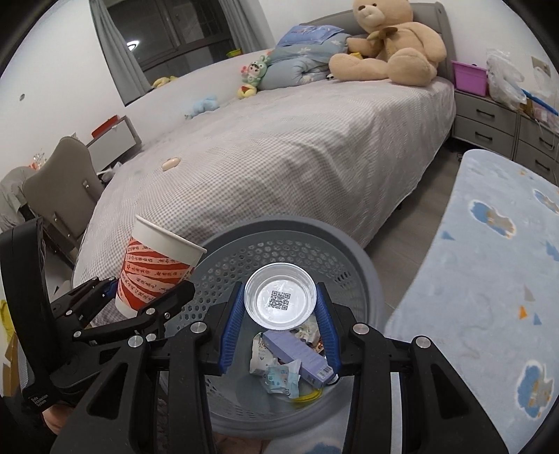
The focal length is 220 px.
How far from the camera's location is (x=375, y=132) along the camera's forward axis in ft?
1.494

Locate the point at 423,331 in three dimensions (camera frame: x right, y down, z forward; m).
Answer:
(0.129, 0.087, 0.146)

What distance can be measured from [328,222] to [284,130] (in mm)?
230

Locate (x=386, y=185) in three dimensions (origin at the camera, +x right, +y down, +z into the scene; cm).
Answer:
(31.9, -14.5, 57.6)

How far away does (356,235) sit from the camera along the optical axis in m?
0.581

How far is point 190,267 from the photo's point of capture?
0.153 metres

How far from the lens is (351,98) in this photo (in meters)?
0.499

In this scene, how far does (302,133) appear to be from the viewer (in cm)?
39.5

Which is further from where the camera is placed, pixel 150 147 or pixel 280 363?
pixel 150 147

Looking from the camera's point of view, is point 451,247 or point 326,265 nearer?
point 451,247

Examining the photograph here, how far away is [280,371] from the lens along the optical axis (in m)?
0.319

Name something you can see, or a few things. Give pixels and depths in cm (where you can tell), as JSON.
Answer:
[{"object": "purple box", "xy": [296, 353], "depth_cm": 33.4}, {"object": "chair", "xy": [66, 188]}, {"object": "QR code", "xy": [279, 297], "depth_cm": 12.5}, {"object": "blue cloud cloth", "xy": [489, 280]}]

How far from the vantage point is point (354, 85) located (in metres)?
0.740

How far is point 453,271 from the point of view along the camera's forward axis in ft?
0.563

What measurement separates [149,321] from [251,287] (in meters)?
0.072

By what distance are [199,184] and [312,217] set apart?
0.774 feet

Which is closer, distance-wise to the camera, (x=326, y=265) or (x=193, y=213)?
(x=326, y=265)

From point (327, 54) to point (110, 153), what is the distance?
1.486 metres
